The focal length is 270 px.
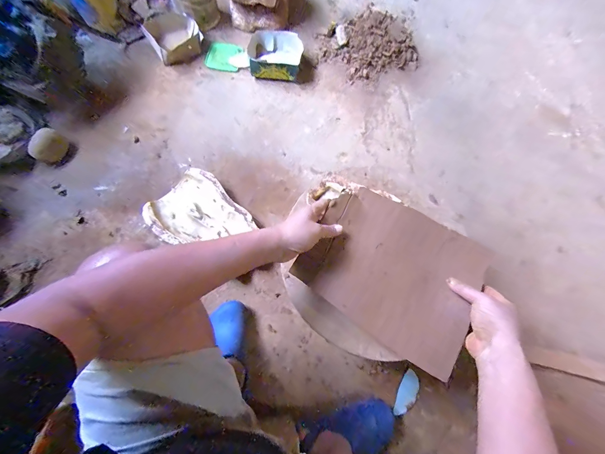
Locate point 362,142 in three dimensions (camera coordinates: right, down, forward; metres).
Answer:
(0.222, -0.311, 0.978)

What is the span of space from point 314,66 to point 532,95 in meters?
0.896

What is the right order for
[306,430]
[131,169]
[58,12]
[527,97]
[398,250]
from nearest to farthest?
[398,250]
[306,430]
[131,169]
[58,12]
[527,97]

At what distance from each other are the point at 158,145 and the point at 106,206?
250 millimetres

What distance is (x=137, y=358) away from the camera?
343 millimetres

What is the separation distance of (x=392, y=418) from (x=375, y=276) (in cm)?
47.5

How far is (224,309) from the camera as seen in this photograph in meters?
0.690

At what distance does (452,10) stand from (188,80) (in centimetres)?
119.5

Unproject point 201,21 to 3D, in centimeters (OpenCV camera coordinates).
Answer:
(-41.3, -84.6, 109.4)

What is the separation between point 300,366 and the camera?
718 mm

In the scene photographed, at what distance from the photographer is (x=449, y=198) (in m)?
0.861

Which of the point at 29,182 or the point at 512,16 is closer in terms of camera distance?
the point at 29,182

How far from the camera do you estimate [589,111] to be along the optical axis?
100.8 cm

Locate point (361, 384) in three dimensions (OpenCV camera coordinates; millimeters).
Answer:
(159, 423, 716)

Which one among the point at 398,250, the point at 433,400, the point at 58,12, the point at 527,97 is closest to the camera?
the point at 398,250

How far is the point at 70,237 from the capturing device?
801 millimetres

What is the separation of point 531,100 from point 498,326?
1.176 meters

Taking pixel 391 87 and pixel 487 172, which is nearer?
pixel 487 172

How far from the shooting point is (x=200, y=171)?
0.827 metres

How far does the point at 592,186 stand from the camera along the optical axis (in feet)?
3.130

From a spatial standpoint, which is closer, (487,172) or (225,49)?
(487,172)

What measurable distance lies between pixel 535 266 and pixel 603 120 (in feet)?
2.181

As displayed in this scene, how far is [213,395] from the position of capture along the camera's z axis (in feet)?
1.333
